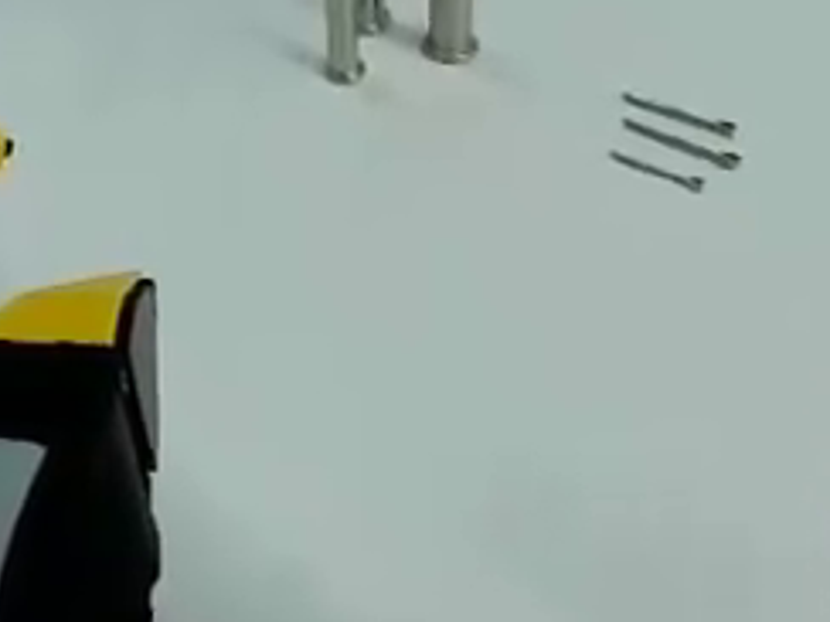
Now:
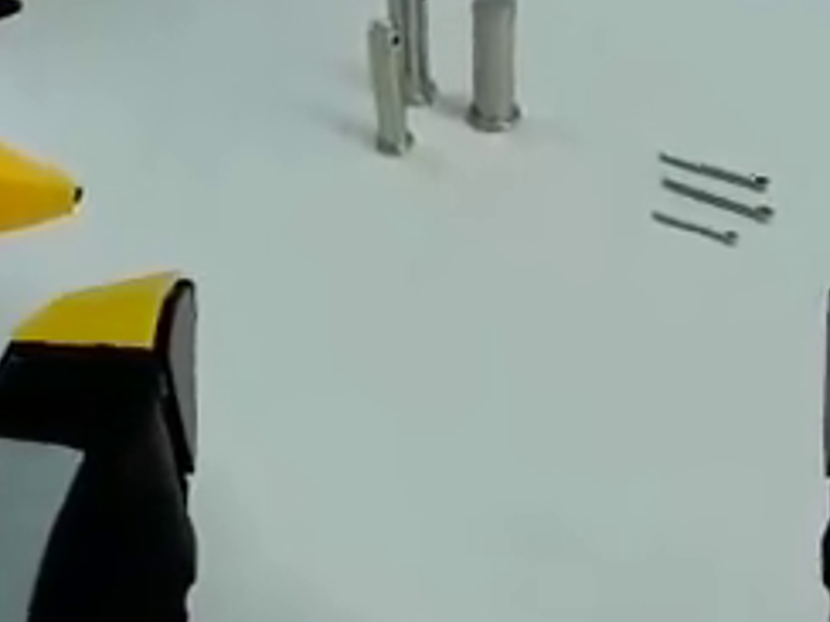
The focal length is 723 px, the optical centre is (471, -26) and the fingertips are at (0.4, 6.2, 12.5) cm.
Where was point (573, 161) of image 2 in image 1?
[532, 96]
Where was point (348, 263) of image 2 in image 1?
[295, 198]
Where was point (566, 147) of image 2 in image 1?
[525, 82]
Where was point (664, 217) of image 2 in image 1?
[625, 159]
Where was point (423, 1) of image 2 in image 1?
out of view
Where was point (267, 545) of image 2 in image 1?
[214, 488]
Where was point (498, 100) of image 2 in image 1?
[455, 31]
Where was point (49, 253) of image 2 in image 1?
out of view
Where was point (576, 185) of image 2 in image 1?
[535, 121]
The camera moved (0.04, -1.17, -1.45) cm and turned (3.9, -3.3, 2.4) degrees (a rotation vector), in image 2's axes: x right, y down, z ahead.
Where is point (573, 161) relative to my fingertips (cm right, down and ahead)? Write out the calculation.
In image 1: (532, 96)
Lens distortion: too large to triangulate
Depth ≈ 31.8 cm
Right of the camera ≈ 4.6 cm
Down from the camera ≈ 8.5 cm
From the fingertips = (right, down, depth) - fingertips = (4.6, 8.5, 31.8) - (0.4, 6.2, 12.5) = (4.2, 2.3, 19.3) cm
Would closing now pinch that exact spot? no
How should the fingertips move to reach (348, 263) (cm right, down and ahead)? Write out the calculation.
In image 1: (295, 198)
Lens distortion: too large to triangulate
Depth ≈ 26.0 cm
Right of the camera ≈ -4.7 cm
Down from the camera ≈ 11.1 cm
From the fingertips = (right, down, depth) - fingertips = (-4.7, 11.1, 26.0) - (0.4, 6.2, 12.5) = (-5.1, 4.9, 13.5) cm
Would closing now pinch that exact spot? no
